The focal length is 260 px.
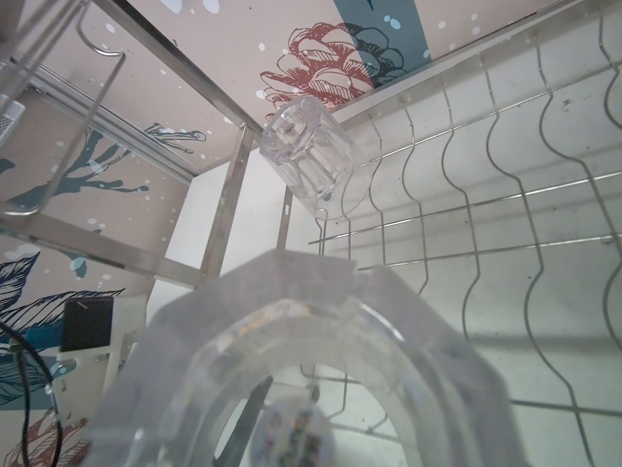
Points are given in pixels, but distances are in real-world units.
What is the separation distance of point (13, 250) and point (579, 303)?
31.41 inches

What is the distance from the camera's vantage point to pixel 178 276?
7.38 inches

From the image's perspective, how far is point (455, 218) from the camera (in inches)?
9.85

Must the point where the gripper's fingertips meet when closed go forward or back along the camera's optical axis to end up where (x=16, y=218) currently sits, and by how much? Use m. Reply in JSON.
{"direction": "forward", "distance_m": 0.033}

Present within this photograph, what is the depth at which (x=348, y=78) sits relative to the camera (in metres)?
0.426

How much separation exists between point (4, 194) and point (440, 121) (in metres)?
0.741

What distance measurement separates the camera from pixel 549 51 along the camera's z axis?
0.257m

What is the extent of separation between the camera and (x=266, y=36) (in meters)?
0.396

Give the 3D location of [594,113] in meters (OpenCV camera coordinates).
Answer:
(0.233, -0.092, 0.215)

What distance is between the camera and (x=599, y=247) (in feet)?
0.610

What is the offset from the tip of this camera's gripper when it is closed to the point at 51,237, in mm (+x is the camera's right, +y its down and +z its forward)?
(-134, -47, 41)

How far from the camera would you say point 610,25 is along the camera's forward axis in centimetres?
23.4

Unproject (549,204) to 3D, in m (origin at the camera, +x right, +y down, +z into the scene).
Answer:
(0.192, -0.022, 0.211)

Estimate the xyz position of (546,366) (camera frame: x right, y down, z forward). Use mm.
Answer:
(162, 85, 181)

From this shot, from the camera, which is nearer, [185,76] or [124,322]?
[124,322]

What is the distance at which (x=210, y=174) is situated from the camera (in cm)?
64.7

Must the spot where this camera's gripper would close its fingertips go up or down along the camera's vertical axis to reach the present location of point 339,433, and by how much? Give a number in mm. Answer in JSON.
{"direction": "down", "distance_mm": 112}

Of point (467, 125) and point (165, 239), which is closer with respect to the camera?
point (467, 125)

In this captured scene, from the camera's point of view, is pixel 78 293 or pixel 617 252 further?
pixel 78 293

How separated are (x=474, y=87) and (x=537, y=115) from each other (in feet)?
0.255

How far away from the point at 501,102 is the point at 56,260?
77.6cm

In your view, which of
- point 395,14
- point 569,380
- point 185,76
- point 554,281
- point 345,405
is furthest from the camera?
point 395,14

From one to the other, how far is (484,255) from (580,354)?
0.082 m

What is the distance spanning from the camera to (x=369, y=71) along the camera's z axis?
40.7cm

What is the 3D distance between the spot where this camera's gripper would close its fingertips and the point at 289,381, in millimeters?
159

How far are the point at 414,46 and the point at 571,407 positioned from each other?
0.401 meters

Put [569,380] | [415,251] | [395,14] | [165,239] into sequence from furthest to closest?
1. [165,239]
2. [395,14]
3. [415,251]
4. [569,380]
